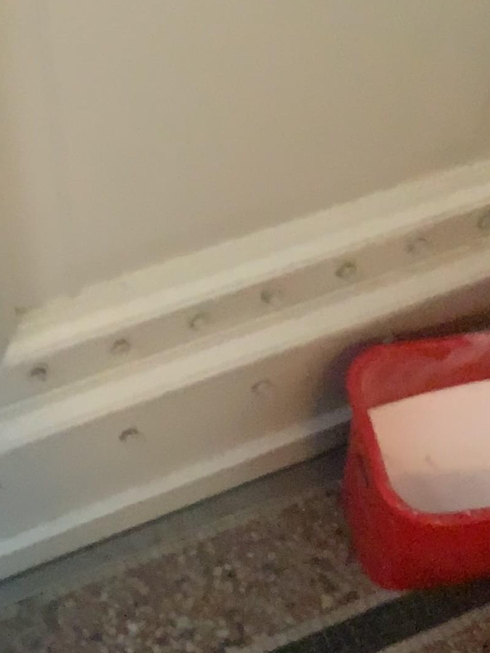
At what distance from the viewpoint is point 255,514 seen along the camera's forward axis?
1326 mm

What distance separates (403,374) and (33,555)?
51 centimetres

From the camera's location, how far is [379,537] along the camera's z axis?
1.18 metres

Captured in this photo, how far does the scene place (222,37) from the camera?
0.78 meters

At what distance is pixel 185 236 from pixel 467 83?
0.30 meters

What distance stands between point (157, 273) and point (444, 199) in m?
0.33

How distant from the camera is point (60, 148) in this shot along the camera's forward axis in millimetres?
796

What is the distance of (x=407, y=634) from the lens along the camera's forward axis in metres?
1.24

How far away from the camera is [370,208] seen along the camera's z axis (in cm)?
104

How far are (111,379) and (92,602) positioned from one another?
36cm

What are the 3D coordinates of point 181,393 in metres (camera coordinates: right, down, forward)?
(-0.07, 0.08, 1.13)

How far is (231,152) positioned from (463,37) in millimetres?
231

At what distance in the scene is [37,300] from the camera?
3.04 feet

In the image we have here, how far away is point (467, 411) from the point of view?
1.25 metres

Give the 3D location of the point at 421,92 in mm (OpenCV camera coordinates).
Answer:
(162, -215, 943)

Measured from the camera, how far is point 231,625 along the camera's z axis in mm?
1234

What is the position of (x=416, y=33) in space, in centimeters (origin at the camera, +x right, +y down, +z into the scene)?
(15, -25, 88)
